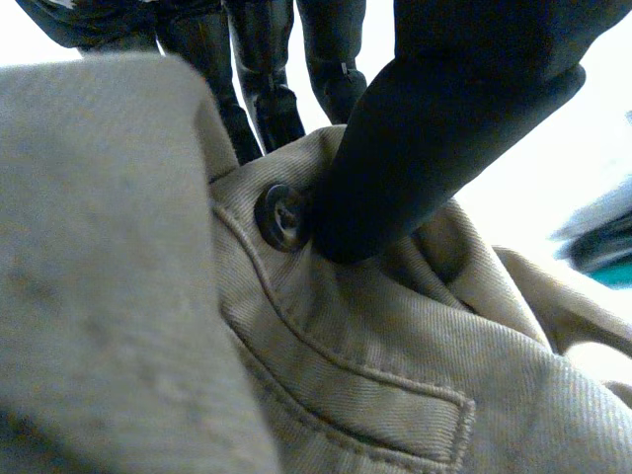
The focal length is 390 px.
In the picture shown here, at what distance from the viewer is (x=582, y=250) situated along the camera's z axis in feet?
2.050
